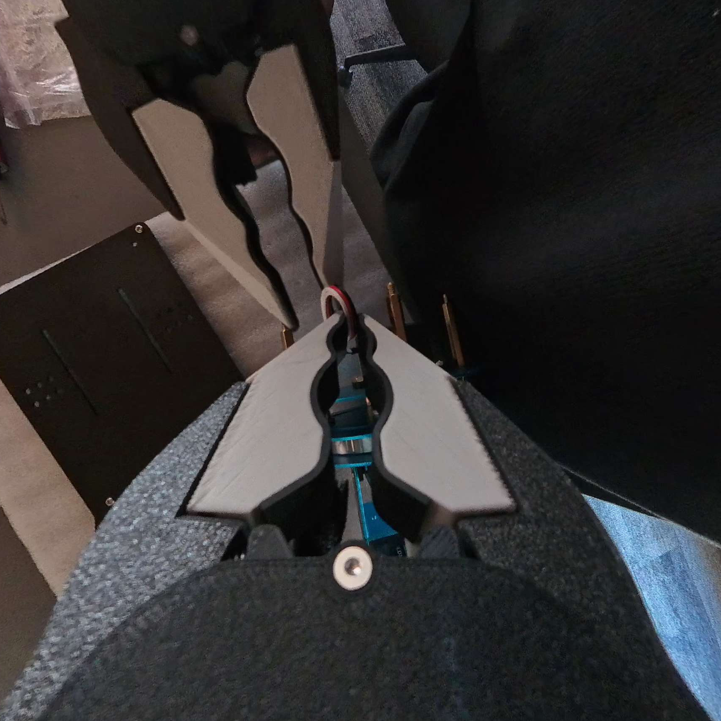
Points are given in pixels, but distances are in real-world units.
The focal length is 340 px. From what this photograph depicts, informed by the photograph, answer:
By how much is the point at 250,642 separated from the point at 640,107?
166 mm

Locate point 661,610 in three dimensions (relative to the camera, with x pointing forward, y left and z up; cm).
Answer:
(150.6, -127.9, -105.8)

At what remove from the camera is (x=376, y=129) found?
130.5 cm

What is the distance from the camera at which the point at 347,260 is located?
0.251 m

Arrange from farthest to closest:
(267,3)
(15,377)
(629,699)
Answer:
(15,377), (267,3), (629,699)

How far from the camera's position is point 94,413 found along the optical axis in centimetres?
22.8

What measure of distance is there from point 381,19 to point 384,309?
5.481ft

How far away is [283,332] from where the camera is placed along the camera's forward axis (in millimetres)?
198

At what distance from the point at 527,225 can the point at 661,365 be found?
0.261 feet

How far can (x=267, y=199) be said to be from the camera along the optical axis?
24.1cm

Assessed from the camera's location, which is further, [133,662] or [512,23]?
[512,23]

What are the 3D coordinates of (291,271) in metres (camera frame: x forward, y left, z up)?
(0.246, 0.051, 0.067)

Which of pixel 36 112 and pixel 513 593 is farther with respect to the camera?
pixel 36 112

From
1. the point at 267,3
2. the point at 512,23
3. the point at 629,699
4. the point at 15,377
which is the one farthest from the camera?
the point at 15,377

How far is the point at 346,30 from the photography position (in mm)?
1270

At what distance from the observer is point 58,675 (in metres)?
0.045

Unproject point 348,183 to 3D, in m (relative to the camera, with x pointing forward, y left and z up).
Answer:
(0.251, 0.010, 0.135)

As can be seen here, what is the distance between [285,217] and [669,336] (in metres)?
0.227

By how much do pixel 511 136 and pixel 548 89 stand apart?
0.023 meters

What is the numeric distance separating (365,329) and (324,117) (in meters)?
0.084

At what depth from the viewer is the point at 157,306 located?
0.752 ft

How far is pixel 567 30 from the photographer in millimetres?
118

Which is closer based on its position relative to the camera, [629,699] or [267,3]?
[629,699]
